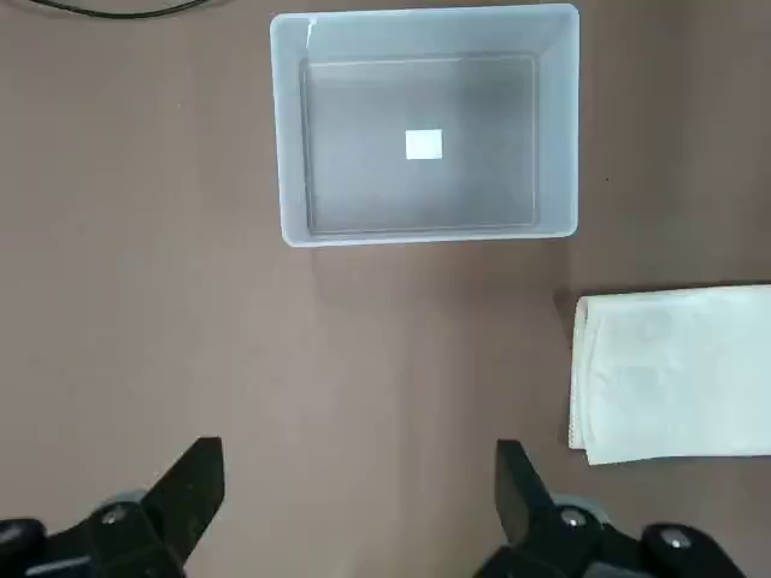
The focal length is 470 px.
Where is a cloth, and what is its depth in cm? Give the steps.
Position in the image: (670, 379)
Endpoints: (665, 292), (675, 455)
Size in pixels = sqrt((675 - 665)^2 + (455 - 292)^2) = 163 px
Actual size: about 22.5 cm
Distance from the camera = focal length * actual size / size in pixels = 470 * 22.5 / 163 = 64.9 cm
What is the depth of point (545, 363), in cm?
62.7
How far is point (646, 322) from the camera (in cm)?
60.6
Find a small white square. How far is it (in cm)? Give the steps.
Position in the image: (424, 143)
Endpoints: (406, 144), (441, 144)
Size in pixels = 441 - 406 = 35 px
Actual size: about 4.5 cm
Distance from the camera = focal length * actual size / size in pixels = 470 * 4.5 / 35 = 60.4 cm
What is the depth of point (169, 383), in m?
0.631
